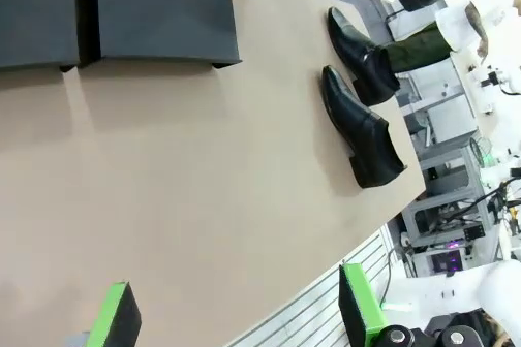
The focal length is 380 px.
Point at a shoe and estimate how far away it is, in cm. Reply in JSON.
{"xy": [376, 164], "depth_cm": 71.0}
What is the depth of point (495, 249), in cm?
229.5
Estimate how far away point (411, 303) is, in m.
0.866
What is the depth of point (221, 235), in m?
0.498
